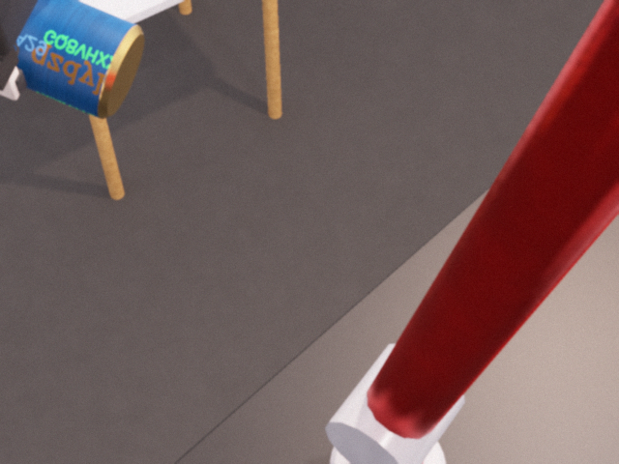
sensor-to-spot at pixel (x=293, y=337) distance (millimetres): 1949
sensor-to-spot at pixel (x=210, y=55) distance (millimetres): 2356
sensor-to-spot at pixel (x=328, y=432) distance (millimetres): 762
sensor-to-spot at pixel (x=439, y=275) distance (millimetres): 572
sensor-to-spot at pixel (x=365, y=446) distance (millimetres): 736
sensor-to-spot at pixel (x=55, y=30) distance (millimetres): 662
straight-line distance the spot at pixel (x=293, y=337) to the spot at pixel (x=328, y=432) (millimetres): 1189
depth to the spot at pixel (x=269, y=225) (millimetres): 2093
